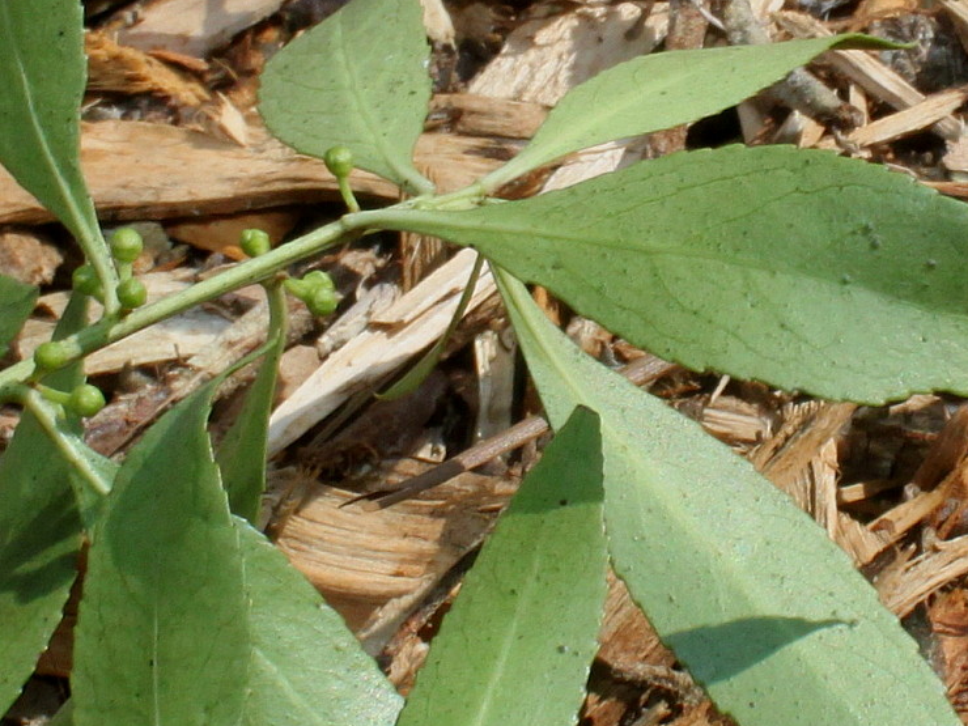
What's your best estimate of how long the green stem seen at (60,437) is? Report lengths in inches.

0.5

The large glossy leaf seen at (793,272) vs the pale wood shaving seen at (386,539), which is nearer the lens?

large glossy leaf

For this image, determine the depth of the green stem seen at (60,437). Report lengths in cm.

18.1

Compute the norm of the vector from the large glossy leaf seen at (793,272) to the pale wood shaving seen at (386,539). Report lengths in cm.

7.4

